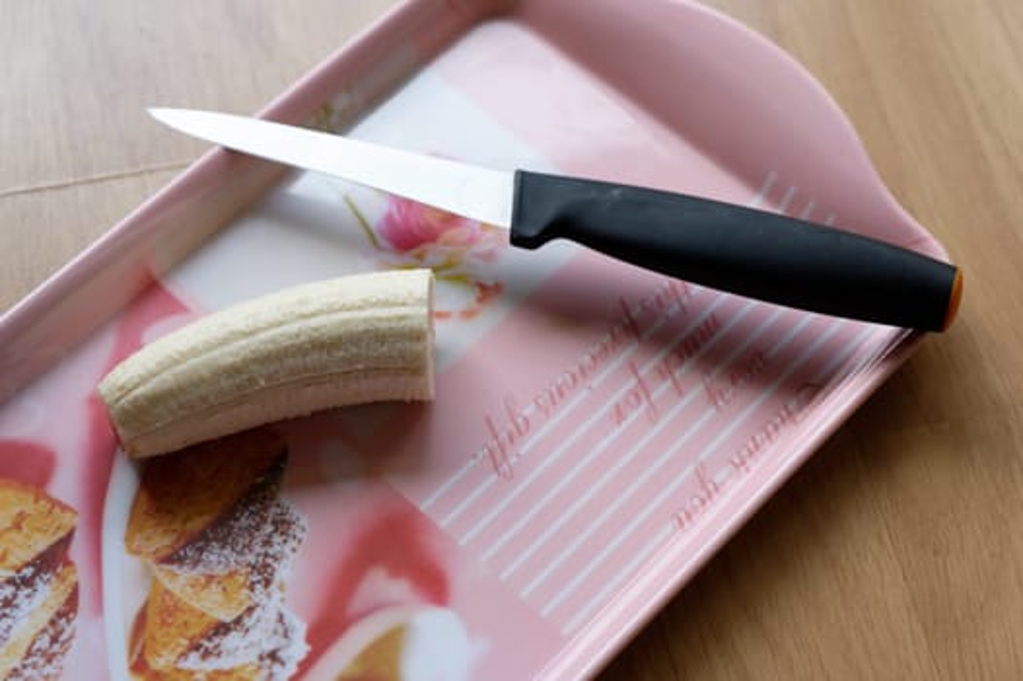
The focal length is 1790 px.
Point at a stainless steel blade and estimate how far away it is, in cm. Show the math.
Pixel: (356, 164)
Opposite edges: (150, 109), (512, 199)
Size in pixels = √((512 - 150)² + (199 - 109)²) = 373 px
Actual size ≈ 10.3 cm
Depth = focal length · actual size / size in pixels = 1790 · 10.3 / 373 = 49.4 cm
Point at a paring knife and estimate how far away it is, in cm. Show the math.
Pixel: (629, 226)
Opposite edges: (150, 109), (955, 302)
Size in pixels = √((955 - 150)² + (302 - 109)²) = 828 px
Actual size ≈ 22.3 cm
Depth = focal length · actual size / size in pixels = 1790 · 22.3 / 828 = 48.2 cm
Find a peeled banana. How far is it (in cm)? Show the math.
Pixel: (277, 360)
Opposite edges: (109, 411), (432, 318)
Size in pixels = √((432 - 109)² + (411 - 318)²) = 336 px
Actual size ≈ 8.8 cm
Depth = focal length · actual size / size in pixels = 1790 · 8.8 / 336 = 46.9 cm
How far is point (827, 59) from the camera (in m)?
0.54
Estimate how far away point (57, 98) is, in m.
0.53
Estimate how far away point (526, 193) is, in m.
0.49
